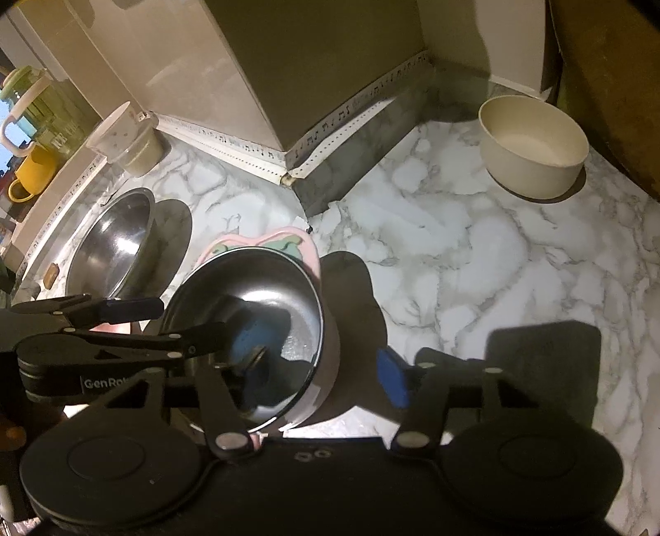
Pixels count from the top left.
Query: For this image, determine the depth of the spot at pixel (514, 95). Give it in millimetres. Roughly is fine.
Result: about 230 mm
Query: Please estimate how far the spot at pixel (550, 162) lies from the spot at pixel (462, 128). Give it in millimetres. Roughly is fine.
Result: about 113 mm
Query: How far back from the lens is the spot at pixel (462, 128)? Give it in millimetres. Roughly is fine.
Result: about 307 mm
